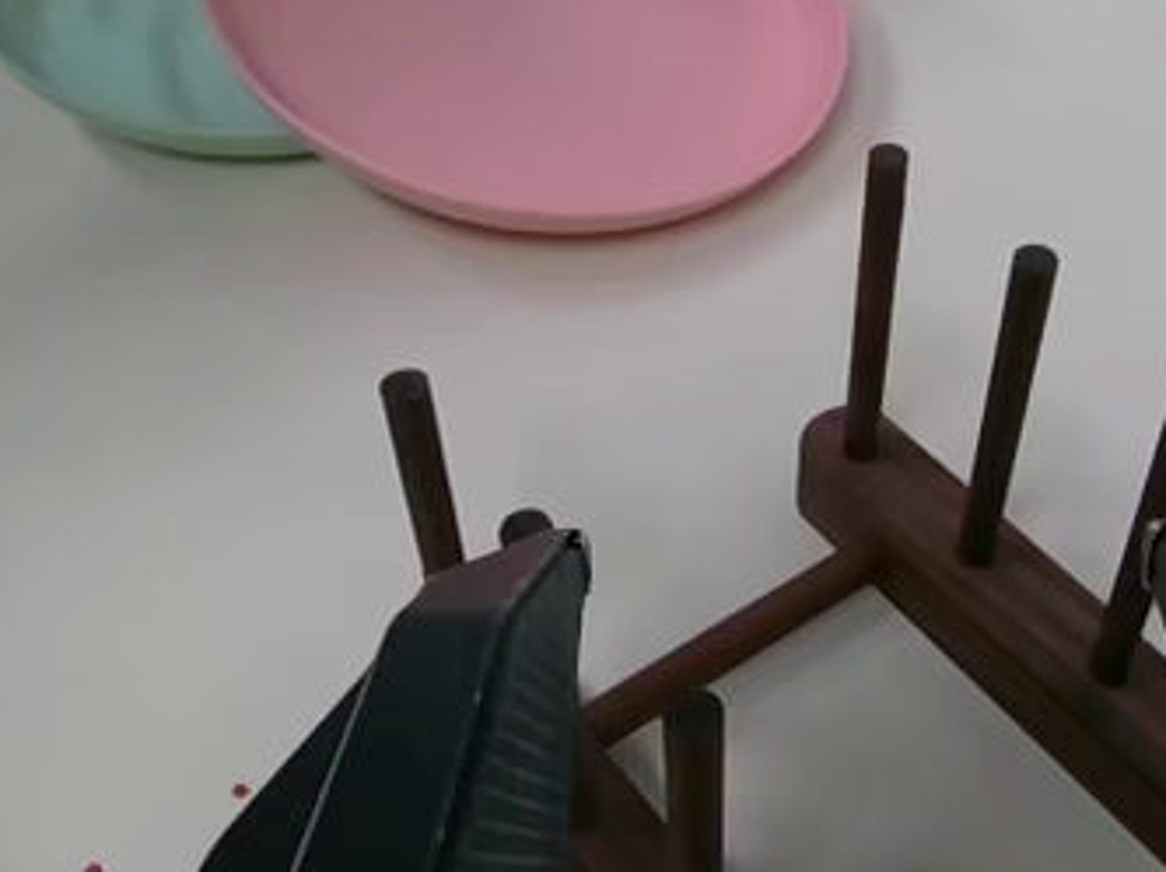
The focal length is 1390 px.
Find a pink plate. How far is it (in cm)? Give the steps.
Location: (575, 29)
Opposite edges: (208, 8), (842, 8)
Apparent size = 842 - 208 = 634 px
Physical size ≈ 18.0 cm
Distance from the camera = focal length · physical size / apparent size = 1390 · 18.0 / 634 = 39.5 cm
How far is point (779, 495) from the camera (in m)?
0.312
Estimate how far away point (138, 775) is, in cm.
26.3
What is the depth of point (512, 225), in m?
0.358
